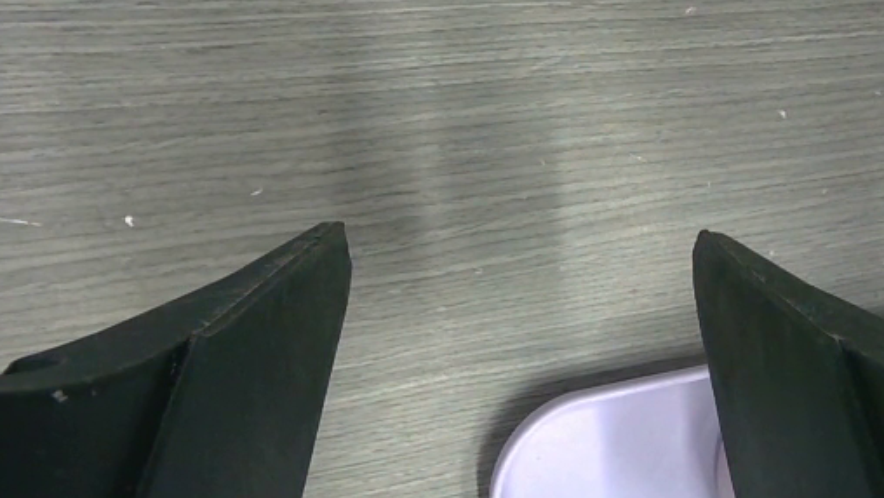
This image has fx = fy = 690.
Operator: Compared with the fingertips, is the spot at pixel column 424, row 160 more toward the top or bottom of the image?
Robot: top
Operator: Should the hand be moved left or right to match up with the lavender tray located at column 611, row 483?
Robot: right
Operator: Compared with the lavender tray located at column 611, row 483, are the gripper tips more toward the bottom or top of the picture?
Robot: top
